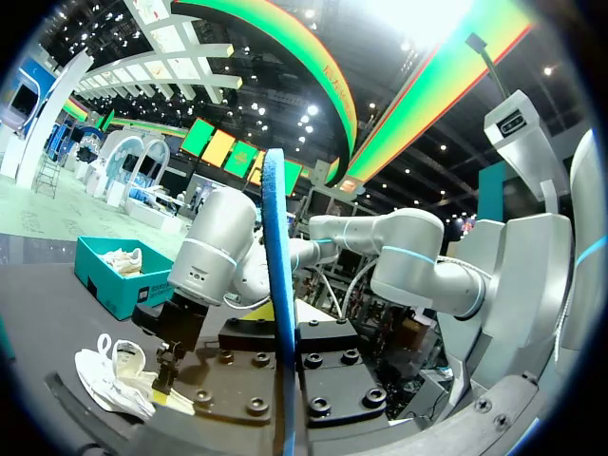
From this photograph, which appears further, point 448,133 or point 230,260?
point 448,133

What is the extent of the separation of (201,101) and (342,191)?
5.837m

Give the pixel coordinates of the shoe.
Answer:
(118,375)

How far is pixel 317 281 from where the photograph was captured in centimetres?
232.0

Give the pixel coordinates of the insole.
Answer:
(275, 284)

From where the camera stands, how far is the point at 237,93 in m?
4.950

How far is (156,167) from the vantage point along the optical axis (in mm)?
4777

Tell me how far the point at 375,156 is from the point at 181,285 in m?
5.806

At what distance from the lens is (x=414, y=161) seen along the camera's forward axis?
5.121 meters

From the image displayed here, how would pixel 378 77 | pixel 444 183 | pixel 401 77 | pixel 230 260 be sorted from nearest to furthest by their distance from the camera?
1. pixel 230 260
2. pixel 401 77
3. pixel 378 77
4. pixel 444 183

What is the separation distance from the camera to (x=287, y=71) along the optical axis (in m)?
3.728

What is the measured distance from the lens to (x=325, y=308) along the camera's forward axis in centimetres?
247.0

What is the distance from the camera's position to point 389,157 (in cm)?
481.9

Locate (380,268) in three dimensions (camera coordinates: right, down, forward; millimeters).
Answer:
(158, 78, 354)

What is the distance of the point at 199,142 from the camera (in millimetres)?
6029

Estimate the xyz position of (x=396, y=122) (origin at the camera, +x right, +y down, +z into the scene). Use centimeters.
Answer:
(223.7, -237.1, 368.1)

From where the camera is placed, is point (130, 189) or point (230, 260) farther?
point (130, 189)

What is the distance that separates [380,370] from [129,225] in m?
5.552

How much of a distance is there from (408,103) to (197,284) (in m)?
4.500
